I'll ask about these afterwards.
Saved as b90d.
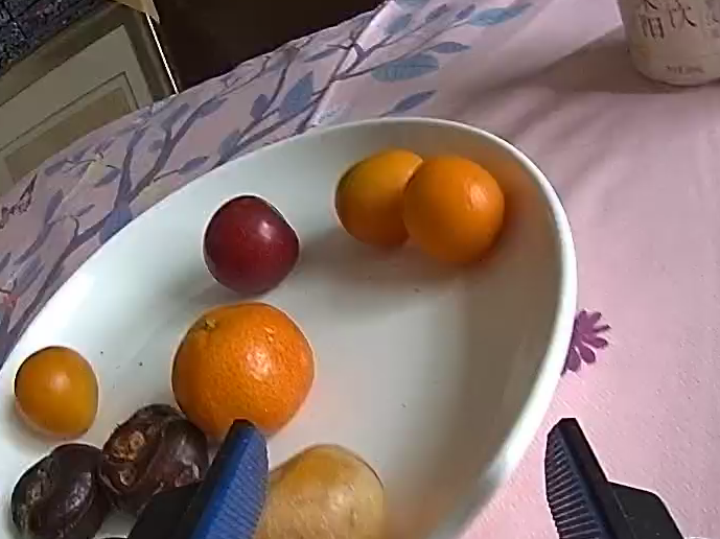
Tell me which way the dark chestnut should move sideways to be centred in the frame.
right

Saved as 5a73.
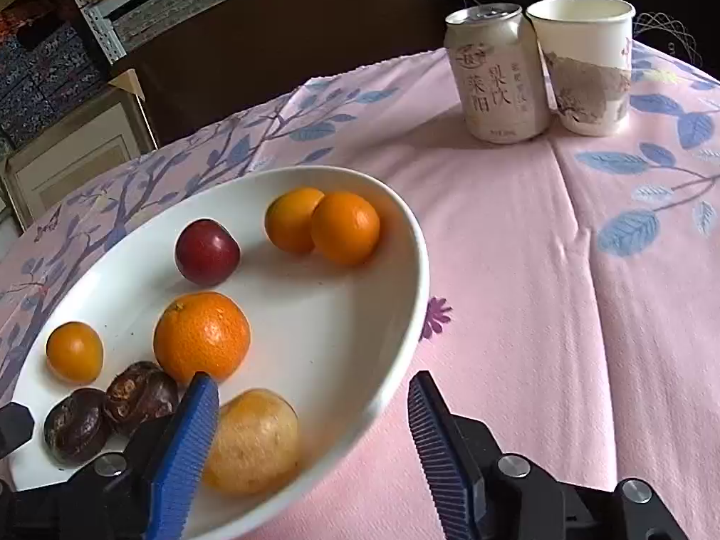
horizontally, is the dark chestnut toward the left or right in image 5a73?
left

